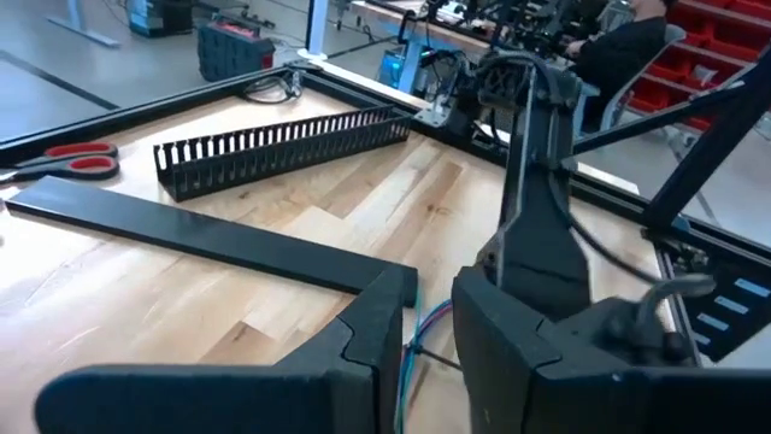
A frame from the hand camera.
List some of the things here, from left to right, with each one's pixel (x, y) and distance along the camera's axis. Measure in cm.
red handled scissors: [86, 160]; 42.8 cm
red storage bin: [674, 65]; 409.4 cm
red storage bin: [725, 70]; 385.5 cm
red storage bin: [739, 40]; 369.0 cm

